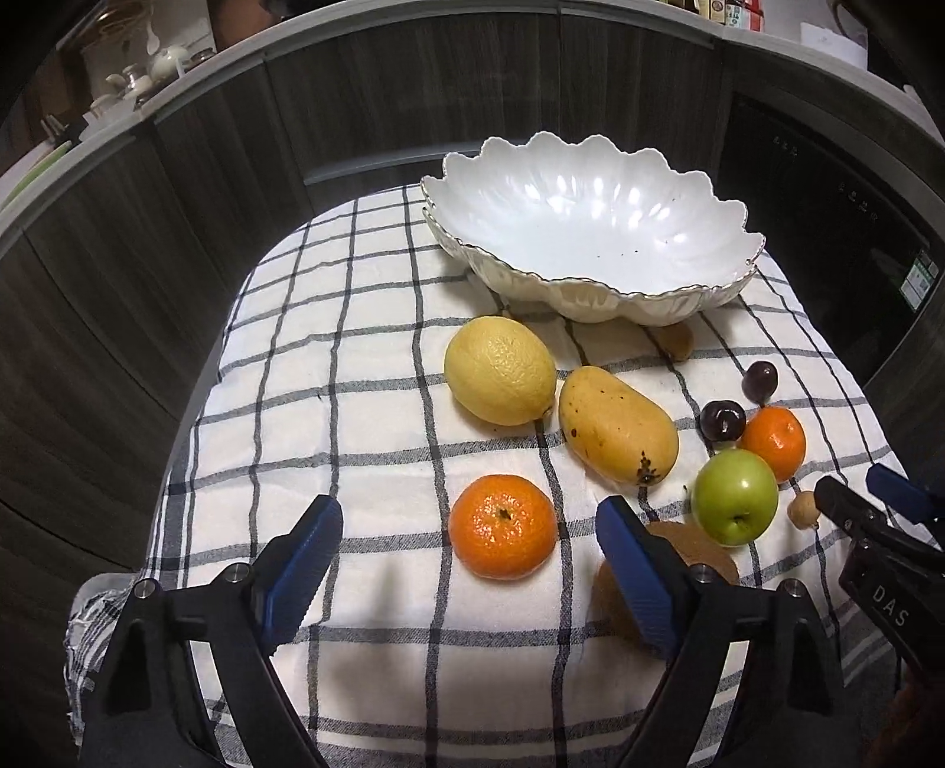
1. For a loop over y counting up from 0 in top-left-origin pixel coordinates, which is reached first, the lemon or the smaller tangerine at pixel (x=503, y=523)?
The lemon.
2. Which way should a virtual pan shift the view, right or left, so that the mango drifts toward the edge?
Left.
